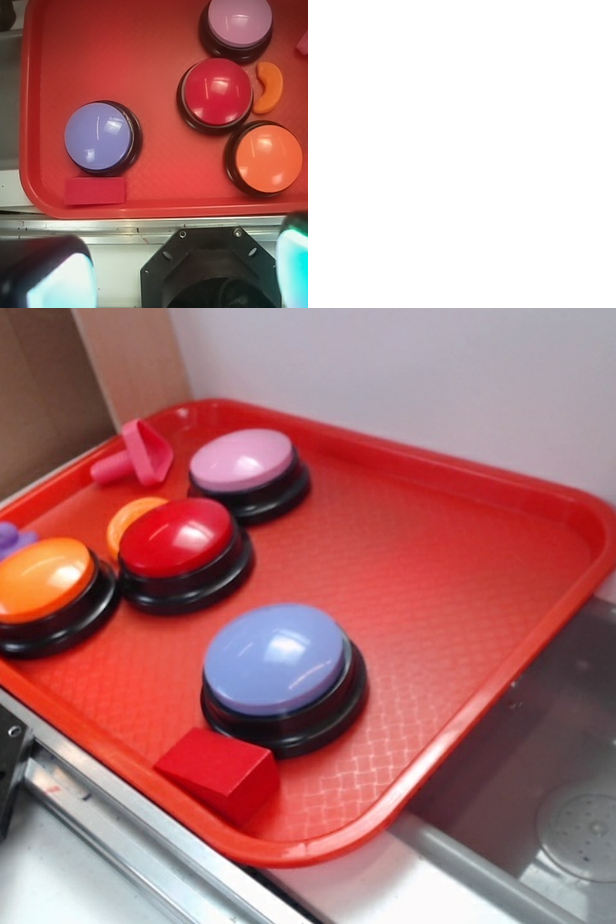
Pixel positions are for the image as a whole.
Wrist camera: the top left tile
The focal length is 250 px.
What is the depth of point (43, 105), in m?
0.297
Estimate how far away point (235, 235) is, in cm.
27.3
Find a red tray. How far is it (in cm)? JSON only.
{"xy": [165, 45], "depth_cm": 30.2}
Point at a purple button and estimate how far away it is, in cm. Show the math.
Location: (100, 135)
Opposite edges: (99, 102), (99, 173)
Apparent size = 173 − 102 = 71 px
Real size ≈ 7.8 cm
Depth = focal length × real size ÷ apparent size = 250 × 7.8 ÷ 71 = 27.5 cm
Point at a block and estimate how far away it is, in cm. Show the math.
Location: (95, 190)
Opposite edges: (65, 191), (124, 191)
Apparent size = 124 − 65 = 59 px
Real size ≈ 6.7 cm
Depth = focal length × real size ÷ apparent size = 250 × 6.7 ÷ 59 = 28.4 cm
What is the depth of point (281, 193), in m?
0.295
